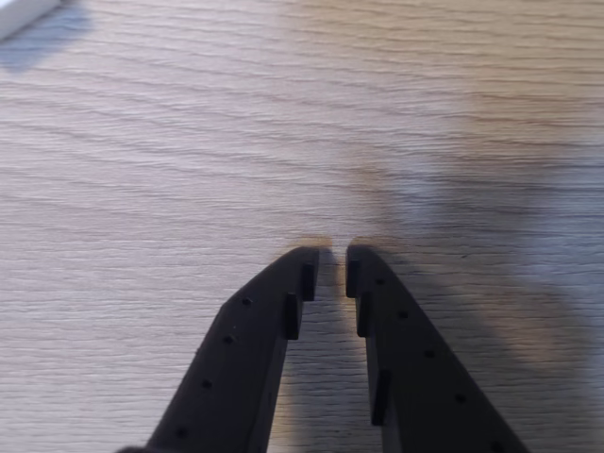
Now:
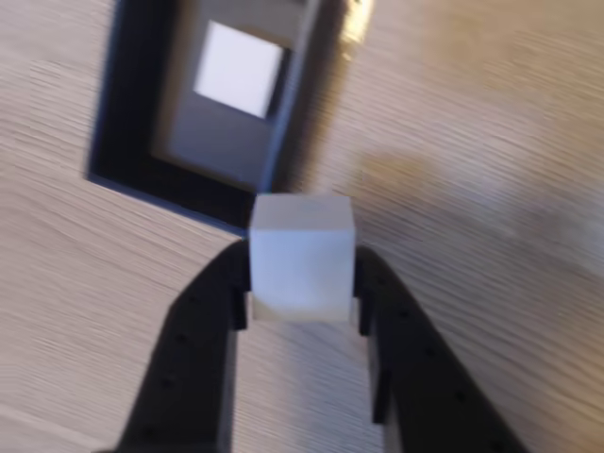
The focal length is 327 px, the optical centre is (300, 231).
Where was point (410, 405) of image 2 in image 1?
on the gripper
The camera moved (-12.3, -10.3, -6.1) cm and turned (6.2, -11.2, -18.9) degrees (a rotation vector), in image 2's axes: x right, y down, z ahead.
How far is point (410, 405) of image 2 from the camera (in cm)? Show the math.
Match in image 1: it moves with the camera, so can't triangulate
Depth by eye: about 6.7 cm
